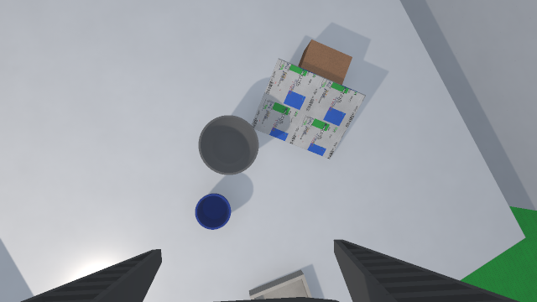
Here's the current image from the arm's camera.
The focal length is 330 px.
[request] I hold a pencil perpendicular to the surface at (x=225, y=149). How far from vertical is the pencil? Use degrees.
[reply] 0
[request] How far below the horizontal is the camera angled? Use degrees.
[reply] 83
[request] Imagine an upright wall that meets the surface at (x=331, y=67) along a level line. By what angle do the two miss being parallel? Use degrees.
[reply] 90
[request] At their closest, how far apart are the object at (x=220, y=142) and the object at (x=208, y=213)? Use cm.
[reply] 4
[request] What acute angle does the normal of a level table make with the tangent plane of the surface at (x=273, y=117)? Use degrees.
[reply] 58
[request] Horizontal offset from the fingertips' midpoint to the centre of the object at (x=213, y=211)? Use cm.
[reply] 5
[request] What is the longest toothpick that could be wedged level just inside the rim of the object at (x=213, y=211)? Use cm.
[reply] 5
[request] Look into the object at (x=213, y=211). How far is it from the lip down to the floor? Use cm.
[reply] 5
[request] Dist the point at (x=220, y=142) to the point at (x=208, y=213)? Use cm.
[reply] 12
